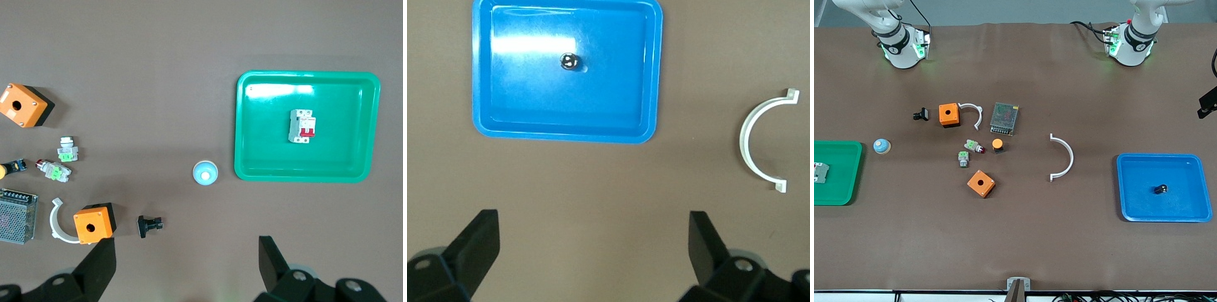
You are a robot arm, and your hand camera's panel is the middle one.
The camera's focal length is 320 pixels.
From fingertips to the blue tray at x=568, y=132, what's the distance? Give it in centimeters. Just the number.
43.5
